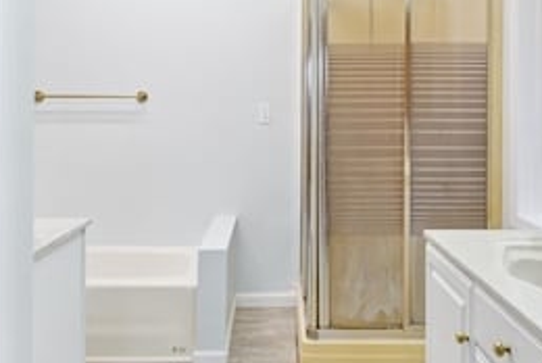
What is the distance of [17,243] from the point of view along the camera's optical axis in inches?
66.7

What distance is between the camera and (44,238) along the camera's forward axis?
2.05 m

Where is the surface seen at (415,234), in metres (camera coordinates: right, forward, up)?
(0.71, 3.35, -0.25)

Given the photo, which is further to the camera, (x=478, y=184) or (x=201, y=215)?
(x=201, y=215)

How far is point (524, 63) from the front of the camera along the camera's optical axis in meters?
3.01

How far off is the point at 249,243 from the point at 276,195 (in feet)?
1.15

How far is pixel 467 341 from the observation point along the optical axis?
1753mm

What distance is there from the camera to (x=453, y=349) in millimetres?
1886

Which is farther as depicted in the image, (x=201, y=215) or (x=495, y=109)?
(x=201, y=215)

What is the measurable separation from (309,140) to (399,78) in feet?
1.76

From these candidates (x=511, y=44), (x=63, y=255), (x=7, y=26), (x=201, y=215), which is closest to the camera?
(x=7, y=26)

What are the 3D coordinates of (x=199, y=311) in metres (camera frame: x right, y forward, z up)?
(-0.34, 3.38, -0.62)

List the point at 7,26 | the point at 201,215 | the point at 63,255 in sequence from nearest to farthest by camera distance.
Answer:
the point at 7,26 → the point at 63,255 → the point at 201,215

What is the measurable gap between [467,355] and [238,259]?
2739 mm

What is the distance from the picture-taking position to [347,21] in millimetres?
3250

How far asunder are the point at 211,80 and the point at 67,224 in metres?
2.14

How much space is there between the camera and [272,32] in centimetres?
429

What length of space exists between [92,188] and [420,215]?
2.12 m

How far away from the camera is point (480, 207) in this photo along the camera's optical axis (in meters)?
3.31

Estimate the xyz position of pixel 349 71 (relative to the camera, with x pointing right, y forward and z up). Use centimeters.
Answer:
(38, 327, 53)

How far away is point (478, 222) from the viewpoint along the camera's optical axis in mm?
3315

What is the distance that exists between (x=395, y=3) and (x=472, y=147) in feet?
2.60
